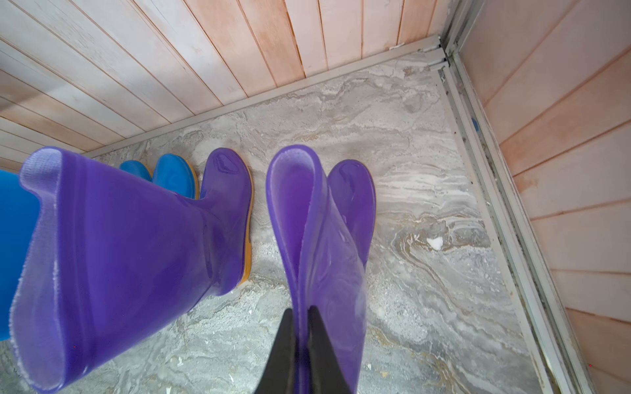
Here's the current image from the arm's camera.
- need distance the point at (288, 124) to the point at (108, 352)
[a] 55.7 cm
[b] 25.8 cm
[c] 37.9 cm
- [c] 37.9 cm
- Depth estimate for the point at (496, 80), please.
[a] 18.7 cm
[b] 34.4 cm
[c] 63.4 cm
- [b] 34.4 cm
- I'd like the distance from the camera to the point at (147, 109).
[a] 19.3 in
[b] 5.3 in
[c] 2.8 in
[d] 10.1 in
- [a] 19.3 in
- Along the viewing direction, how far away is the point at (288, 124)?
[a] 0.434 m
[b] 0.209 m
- [a] 0.434 m
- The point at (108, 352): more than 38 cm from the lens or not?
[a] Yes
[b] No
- [b] No
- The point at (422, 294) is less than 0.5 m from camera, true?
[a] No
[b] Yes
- [b] Yes
